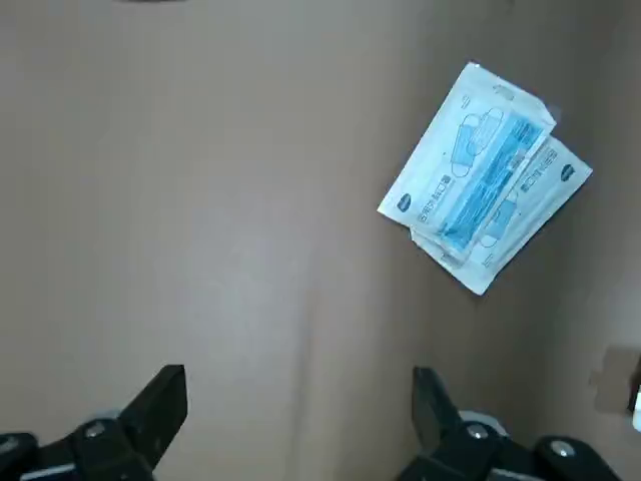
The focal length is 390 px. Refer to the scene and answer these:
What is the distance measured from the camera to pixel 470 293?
59.5cm

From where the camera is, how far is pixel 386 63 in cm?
55.6

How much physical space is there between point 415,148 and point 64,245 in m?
0.56

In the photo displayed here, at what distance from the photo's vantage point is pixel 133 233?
595mm

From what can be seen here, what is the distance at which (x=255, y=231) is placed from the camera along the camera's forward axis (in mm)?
590

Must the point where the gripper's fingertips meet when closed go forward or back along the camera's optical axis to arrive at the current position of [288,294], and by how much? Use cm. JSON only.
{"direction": "forward", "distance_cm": 44.5}

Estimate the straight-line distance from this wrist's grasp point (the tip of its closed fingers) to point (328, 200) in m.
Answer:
0.44

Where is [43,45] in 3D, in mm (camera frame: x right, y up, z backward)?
(-407, 293, -564)

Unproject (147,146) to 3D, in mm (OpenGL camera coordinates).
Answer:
(-261, 148, -578)

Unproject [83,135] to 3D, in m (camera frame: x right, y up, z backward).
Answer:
(-0.358, 0.165, -0.578)

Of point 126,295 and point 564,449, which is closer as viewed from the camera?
point 564,449

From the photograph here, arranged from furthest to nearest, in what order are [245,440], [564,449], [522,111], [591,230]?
1. [245,440]
2. [591,230]
3. [522,111]
4. [564,449]

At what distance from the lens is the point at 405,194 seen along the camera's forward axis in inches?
22.36

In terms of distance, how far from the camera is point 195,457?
2.095ft

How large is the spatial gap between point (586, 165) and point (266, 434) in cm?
64.2

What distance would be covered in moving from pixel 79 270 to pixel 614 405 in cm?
87.3

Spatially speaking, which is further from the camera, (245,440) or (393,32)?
(245,440)

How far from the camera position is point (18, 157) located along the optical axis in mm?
584

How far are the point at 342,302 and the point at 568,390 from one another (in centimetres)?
38.9

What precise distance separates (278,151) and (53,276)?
15.94 inches

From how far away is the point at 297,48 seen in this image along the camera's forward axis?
1.825ft

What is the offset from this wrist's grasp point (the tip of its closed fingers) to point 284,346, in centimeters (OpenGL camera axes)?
(-5.0, -10.7, -45.6)

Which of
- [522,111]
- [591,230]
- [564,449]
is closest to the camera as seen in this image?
[564,449]

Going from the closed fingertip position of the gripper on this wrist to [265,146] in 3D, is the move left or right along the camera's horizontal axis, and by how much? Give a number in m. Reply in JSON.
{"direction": "left", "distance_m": 0.075}

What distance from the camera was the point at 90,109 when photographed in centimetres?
57.3

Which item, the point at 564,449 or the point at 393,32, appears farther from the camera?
the point at 393,32

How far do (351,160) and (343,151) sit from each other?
0.058ft
